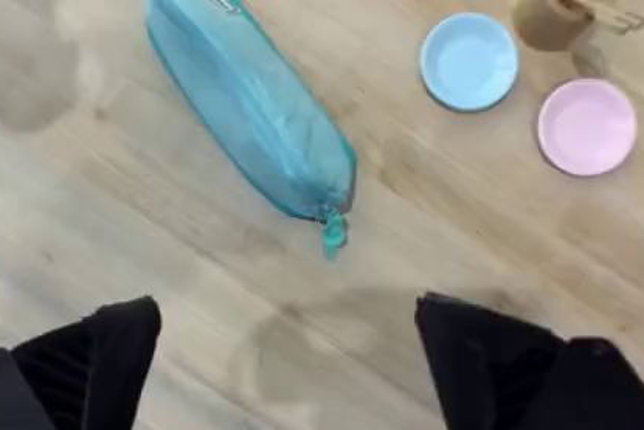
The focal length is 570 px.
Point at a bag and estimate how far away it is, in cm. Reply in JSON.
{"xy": [275, 132], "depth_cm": 39.2}
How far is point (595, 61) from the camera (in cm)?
47.5
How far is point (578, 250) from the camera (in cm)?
47.6
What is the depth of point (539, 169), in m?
0.477
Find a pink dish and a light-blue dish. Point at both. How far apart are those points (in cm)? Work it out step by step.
Pink dish: at (585, 129), depth ≈ 46.9 cm
Light-blue dish: at (469, 59), depth ≈ 46.9 cm
Gap in the image plane ≈ 11.2 cm
Depth gap = 46.9 - 46.9 = 0.0 cm
Straight-line distance = sqrt(gap in the image plane^2 + depth gap^2) = sqrt(11.2^2 + 0.0^2) = 11.2 cm
